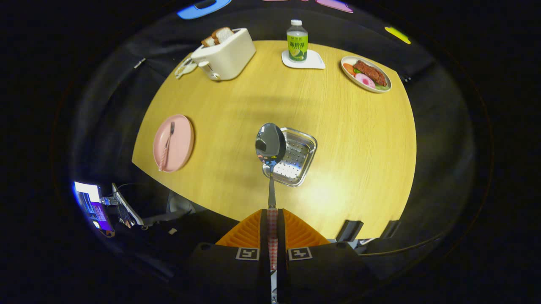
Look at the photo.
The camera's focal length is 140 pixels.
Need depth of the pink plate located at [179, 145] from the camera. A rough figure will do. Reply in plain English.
Measured from the camera, the pink plate located at [179, 145] is 37 cm away.

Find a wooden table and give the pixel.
[236, 114]

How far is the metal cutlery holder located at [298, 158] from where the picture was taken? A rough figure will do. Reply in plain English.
Along the camera's viewing axis, the metal cutlery holder located at [298, 158] is 32 cm out.

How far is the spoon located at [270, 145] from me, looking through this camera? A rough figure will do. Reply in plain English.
In camera coordinates, the spoon located at [270, 145] has a depth of 20 cm.

